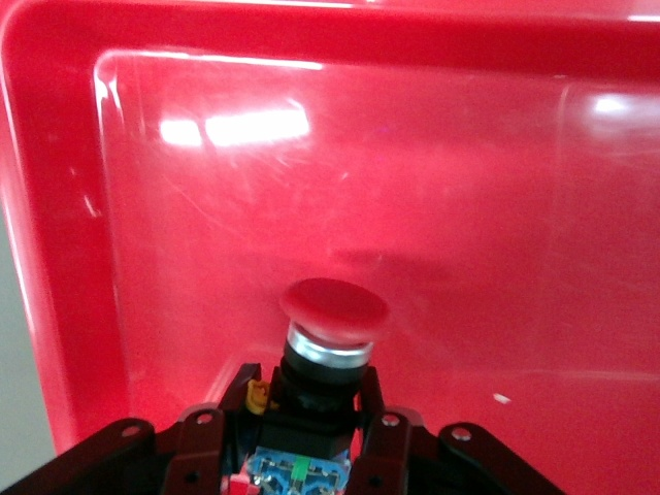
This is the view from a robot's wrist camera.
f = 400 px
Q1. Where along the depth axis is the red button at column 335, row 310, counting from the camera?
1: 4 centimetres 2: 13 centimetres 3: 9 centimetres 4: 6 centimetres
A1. 2

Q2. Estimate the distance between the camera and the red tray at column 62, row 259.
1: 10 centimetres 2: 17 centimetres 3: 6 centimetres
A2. 2

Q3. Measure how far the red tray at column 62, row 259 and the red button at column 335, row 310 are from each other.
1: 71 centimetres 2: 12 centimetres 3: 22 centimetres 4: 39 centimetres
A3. 2

